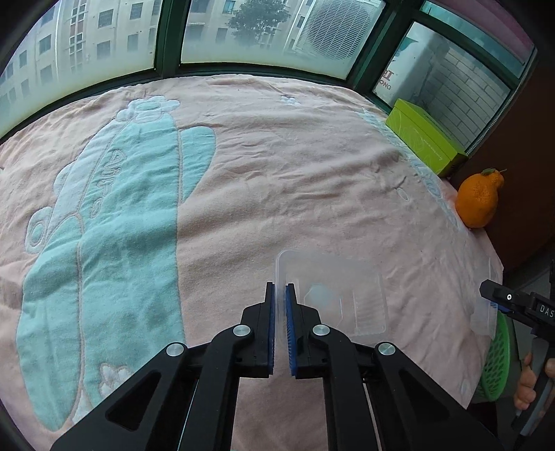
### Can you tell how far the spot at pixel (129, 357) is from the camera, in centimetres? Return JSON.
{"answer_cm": 9.9}

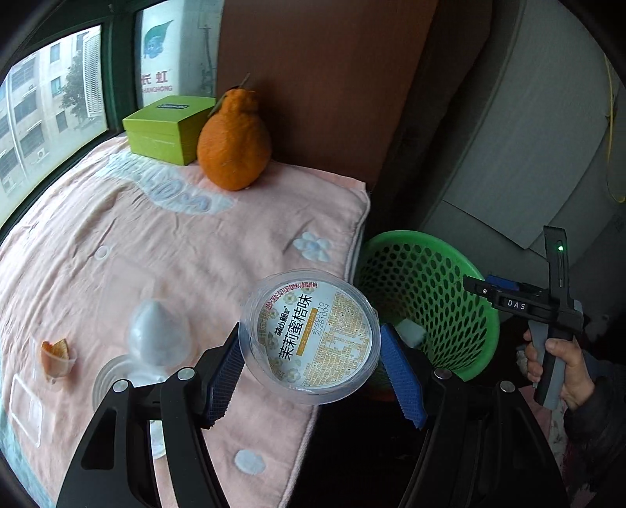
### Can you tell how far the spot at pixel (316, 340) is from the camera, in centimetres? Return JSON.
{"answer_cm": 10.9}

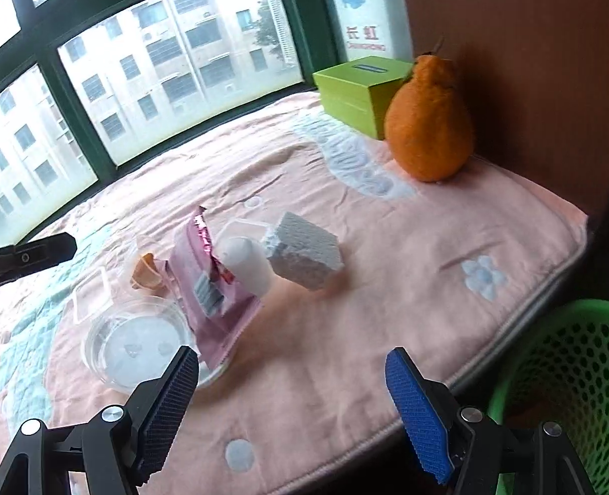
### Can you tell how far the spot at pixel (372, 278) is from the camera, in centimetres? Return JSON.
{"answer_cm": 25.8}

